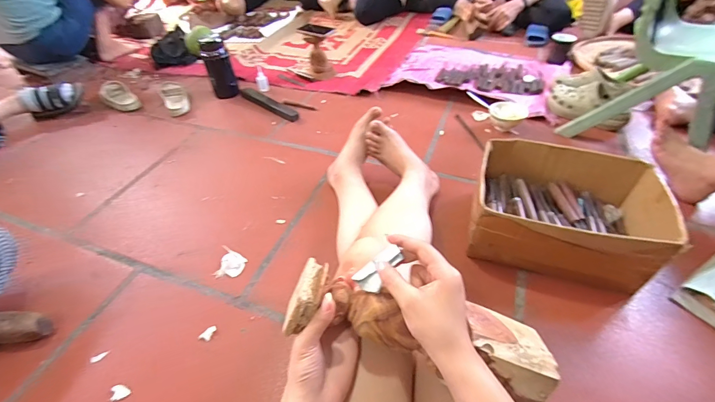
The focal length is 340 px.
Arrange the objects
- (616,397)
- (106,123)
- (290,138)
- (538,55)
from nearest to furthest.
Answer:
(616,397), (290,138), (106,123), (538,55)

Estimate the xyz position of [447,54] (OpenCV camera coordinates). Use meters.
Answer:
(0.406, -0.661, 1.546)

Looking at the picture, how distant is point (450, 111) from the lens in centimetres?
118.1

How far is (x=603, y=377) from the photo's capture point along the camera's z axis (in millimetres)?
586

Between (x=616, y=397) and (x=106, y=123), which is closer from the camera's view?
(x=616, y=397)

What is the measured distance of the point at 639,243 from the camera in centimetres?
56.4

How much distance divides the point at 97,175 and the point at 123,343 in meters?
0.664

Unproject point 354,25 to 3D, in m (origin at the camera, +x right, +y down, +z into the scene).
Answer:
(-0.015, -1.023, 1.997)

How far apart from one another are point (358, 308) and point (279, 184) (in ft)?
2.082

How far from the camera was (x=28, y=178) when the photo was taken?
1102 mm

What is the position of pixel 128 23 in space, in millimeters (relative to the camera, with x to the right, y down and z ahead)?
(-1353, -1049, 2027)

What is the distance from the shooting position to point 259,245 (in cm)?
79.1

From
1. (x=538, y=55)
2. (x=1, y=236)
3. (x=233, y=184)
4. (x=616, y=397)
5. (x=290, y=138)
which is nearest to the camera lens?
(x=616, y=397)

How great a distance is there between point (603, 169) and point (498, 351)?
0.584 metres

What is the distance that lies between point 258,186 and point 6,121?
1.226 meters

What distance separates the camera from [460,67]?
1467mm

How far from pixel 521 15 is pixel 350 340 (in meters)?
1.911

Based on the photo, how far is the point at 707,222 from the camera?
32.42 inches

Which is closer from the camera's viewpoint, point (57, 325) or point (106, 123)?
point (57, 325)

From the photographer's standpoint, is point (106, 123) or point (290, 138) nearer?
point (290, 138)

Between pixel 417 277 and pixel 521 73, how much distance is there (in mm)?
1263

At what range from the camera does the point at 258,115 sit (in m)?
1.248

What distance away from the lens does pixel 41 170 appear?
44.22 inches
